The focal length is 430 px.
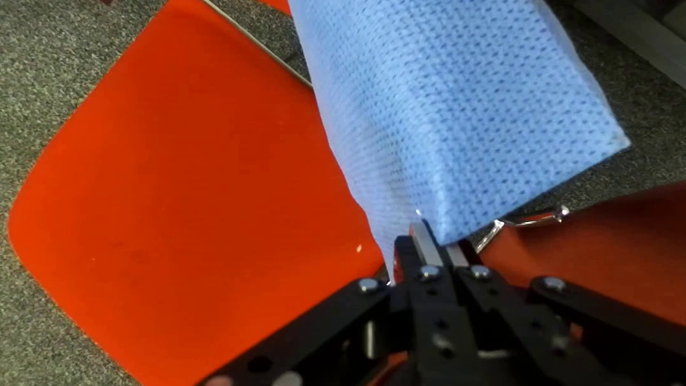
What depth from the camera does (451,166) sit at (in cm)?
15.4

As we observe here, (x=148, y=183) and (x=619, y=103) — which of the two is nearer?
(x=148, y=183)

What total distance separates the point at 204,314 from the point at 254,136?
0.747 ft

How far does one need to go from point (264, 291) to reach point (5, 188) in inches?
37.79

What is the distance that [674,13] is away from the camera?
77.1cm

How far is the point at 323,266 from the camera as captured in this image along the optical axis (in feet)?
1.664

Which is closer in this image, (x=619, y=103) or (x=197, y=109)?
(x=197, y=109)

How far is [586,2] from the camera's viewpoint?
0.838 meters

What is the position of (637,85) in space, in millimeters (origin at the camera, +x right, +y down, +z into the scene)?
(592, -216, 872)

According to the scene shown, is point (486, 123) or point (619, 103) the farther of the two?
point (619, 103)

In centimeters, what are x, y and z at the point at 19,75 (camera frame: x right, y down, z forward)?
(-81.2, -29.5, 109.7)

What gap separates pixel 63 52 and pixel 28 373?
798mm

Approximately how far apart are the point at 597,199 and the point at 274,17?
799 mm

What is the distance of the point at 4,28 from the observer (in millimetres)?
1108

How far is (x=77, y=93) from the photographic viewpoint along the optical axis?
107.2 centimetres

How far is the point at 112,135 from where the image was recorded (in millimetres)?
552

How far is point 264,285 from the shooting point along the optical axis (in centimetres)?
51.7
